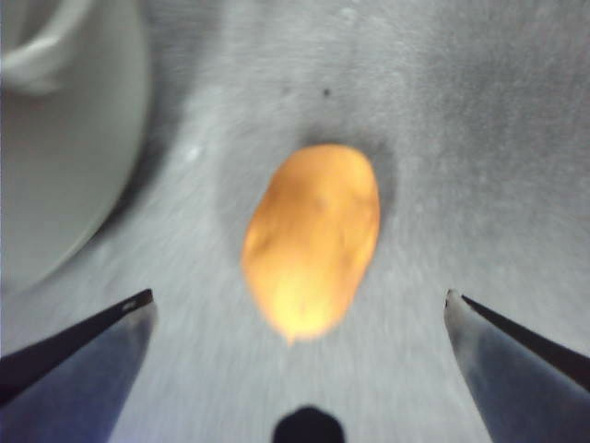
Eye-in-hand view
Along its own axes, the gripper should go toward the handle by 9.2 centimetres left and 7.0 centimetres up.
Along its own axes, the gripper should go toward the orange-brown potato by 0.5 centimetres right and 0.0 centimetres up.
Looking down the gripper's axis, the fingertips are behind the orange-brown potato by 5.5 centimetres.
